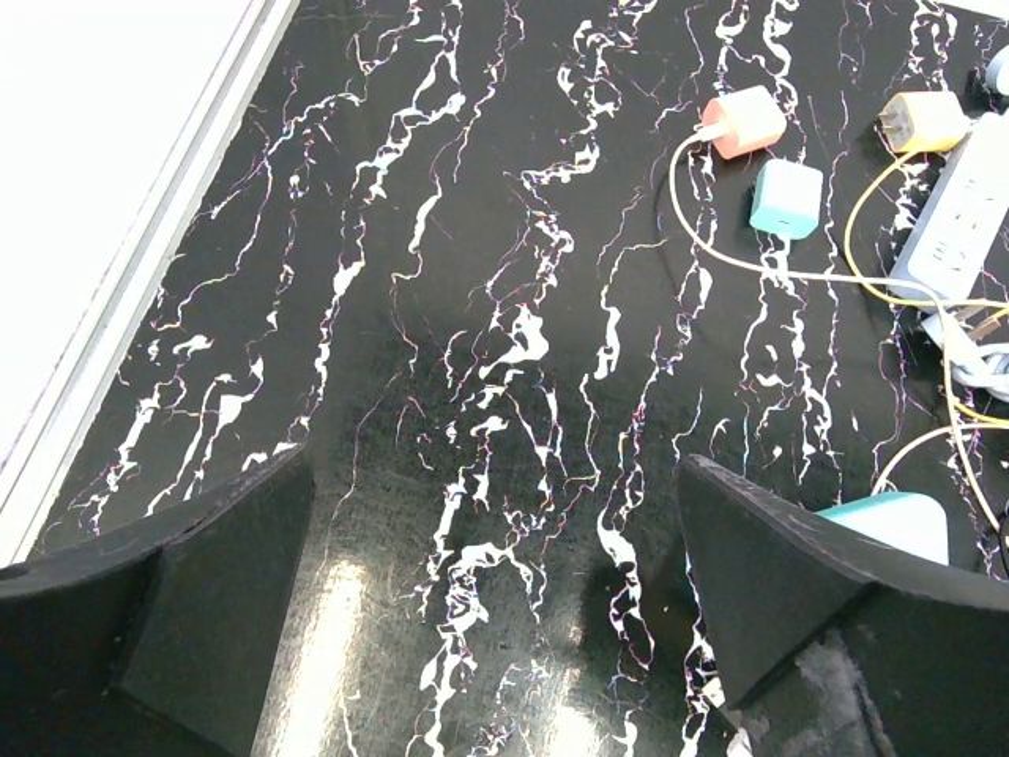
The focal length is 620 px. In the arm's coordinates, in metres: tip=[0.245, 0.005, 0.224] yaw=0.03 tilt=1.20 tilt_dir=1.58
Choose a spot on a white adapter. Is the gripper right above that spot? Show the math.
White adapter: pixel (943, 253)
Where the gripper would land: (472, 541)
Error right in the picture ≈ 0.313 m
Error up in the picture ≈ 0.194 m
Picture right, in the arm's axes = (cos(yaw), sin(yaw)) = (cos(0.03), sin(0.03)) = (1.000, 0.030)
Picture up, in the arm's axes = (-sin(yaw), cos(yaw)) = (-0.030, 1.000)
Move = error right × picture right + error up × picture up = 0.313 × (1.000, 0.030) + 0.194 × (-0.030, 1.000) = (0.307, 0.203) m
Target = tip + move = (0.245, 0.005) + (0.307, 0.203) = (0.552, 0.208) m
Distance to move = √(0.307² + 0.203²) = 0.368 m
Lined up (within 0.02 m)? 0.368 ≥ 0.02, so no
